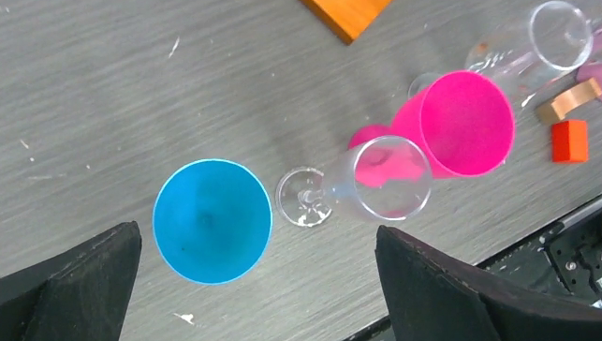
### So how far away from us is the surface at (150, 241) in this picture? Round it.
41 cm

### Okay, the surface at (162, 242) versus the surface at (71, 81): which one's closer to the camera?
The surface at (162, 242)

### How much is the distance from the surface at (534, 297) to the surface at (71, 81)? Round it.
45 cm

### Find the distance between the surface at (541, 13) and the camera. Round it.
35 cm

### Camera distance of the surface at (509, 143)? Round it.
34 cm

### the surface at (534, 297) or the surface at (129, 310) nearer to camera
The surface at (534, 297)

